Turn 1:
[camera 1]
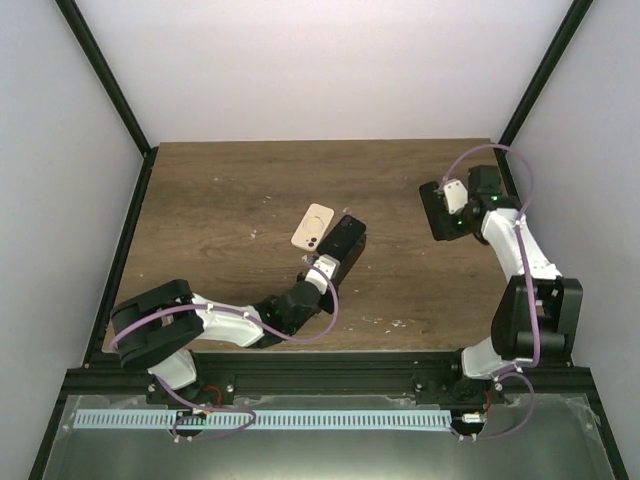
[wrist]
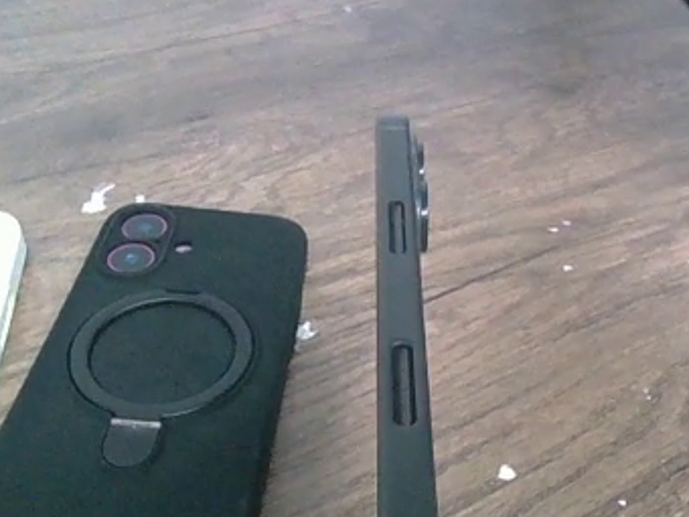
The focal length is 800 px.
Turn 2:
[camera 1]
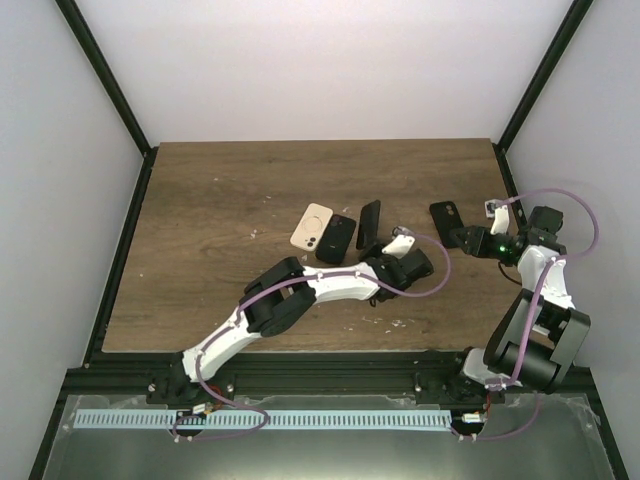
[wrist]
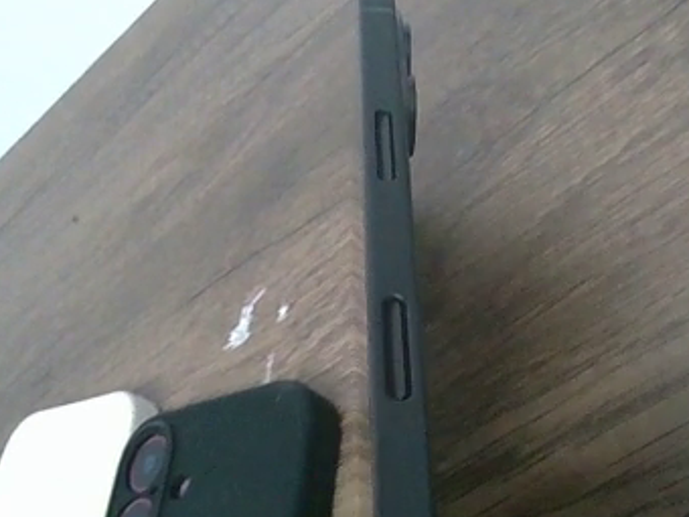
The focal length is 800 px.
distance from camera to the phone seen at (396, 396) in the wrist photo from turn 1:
11.0 centimetres.
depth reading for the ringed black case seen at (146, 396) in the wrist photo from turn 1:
23.8 centimetres.
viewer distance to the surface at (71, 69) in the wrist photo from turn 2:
49.2 centimetres.
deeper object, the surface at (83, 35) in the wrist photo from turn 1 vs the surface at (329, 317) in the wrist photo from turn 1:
The surface at (83, 35) in the wrist photo from turn 1.
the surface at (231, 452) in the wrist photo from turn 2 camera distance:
19.3 centimetres.
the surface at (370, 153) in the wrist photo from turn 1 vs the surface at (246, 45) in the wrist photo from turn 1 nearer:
The surface at (370, 153) in the wrist photo from turn 1.
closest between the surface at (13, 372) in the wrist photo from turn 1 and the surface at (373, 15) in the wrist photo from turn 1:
The surface at (13, 372) in the wrist photo from turn 1.
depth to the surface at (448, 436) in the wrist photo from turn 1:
24.3 centimetres.
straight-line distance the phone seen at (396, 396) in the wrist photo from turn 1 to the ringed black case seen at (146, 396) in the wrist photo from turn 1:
14.5 centimetres.
